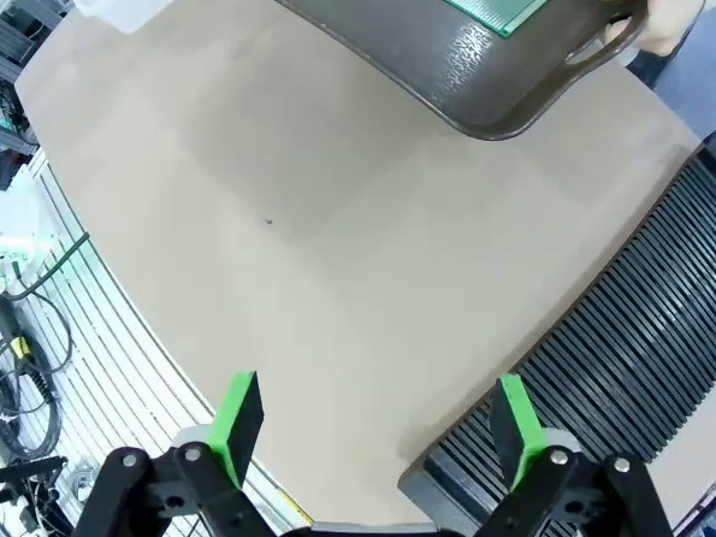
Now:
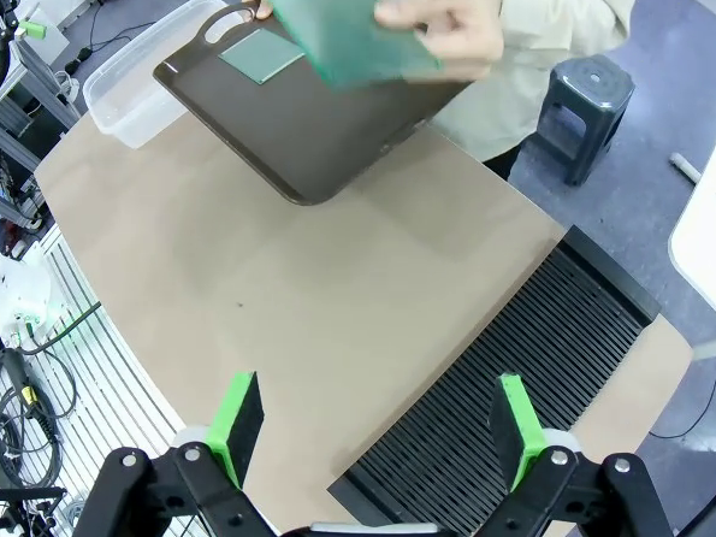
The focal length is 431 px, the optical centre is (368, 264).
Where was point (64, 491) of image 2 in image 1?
[65, 461]
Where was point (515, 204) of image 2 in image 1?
[638, 96]
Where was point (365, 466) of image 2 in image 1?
[448, 449]
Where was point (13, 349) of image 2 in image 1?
[0, 295]
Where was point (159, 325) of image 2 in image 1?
[159, 254]
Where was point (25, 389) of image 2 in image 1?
[15, 341]
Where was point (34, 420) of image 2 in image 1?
[27, 376]
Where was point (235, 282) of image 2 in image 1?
[261, 190]
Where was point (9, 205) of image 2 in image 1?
[11, 133]
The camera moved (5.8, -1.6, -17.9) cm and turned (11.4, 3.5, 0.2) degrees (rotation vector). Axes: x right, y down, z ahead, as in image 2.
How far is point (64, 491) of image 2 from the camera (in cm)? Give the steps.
Match in image 1: (65, 461)
Lens distortion: too large to triangulate
Estimated depth ≈ 61.7 cm
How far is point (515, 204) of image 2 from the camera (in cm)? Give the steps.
Match in image 1: (638, 96)
Lens distortion: too large to triangulate
Estimated depth ≈ 62.2 cm
